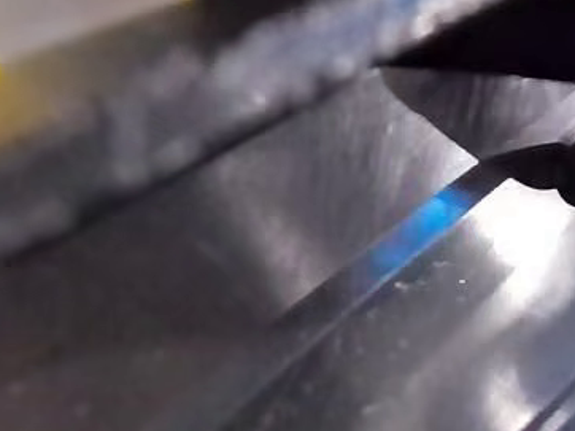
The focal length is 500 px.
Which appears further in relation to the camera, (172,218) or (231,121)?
(172,218)

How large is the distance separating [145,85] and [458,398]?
0.143 meters

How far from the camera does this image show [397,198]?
0.110 m

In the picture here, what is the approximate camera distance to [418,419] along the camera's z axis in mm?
150

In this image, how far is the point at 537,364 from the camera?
0.140 metres

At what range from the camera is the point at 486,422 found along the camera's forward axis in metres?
0.160

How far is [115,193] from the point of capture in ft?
0.166

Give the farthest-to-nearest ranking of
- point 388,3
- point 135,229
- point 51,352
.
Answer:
point 51,352 > point 135,229 > point 388,3

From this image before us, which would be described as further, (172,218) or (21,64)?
(172,218)

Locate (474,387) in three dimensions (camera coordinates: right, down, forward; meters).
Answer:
(0.059, 0.055, 0.150)

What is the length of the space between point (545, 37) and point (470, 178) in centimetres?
6.5

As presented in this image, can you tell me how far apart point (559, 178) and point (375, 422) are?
0.090 m

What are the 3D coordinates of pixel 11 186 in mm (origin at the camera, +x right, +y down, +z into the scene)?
(-23, -2, 47)

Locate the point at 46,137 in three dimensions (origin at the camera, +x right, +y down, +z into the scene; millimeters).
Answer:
(-20, -7, 47)

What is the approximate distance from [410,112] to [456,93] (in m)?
0.011

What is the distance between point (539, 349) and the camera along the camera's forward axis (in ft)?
0.451

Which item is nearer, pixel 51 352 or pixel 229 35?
pixel 229 35

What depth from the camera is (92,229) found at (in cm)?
8.4

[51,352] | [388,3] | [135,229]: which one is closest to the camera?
[388,3]

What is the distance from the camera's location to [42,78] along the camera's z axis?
0.050 meters

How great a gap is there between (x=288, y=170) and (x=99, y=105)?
58mm

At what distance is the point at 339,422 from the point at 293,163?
0.131 m

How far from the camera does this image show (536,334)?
13.6 centimetres
